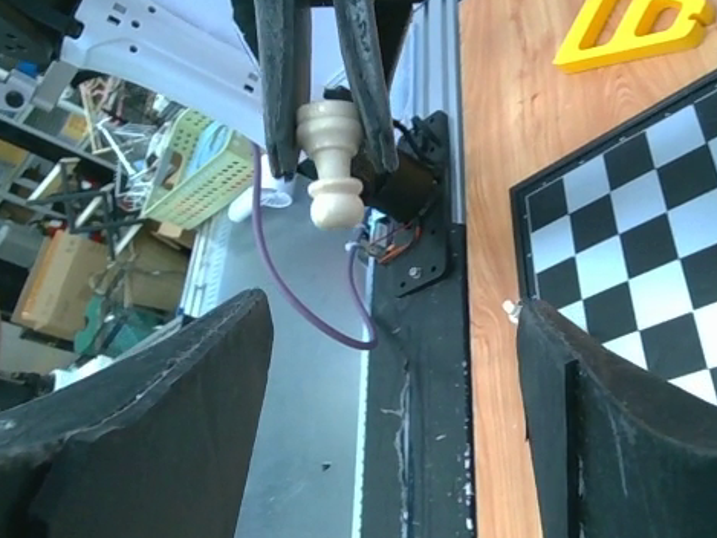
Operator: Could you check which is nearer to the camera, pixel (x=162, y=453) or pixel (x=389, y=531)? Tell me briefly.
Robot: It looks like pixel (x=162, y=453) is nearer.
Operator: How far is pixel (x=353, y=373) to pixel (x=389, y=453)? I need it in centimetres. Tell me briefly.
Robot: Around 10.2 cm.
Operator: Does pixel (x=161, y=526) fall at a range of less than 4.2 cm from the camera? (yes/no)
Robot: No.
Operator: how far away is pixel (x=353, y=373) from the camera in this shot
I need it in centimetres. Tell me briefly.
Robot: Approximately 63.7 cm.
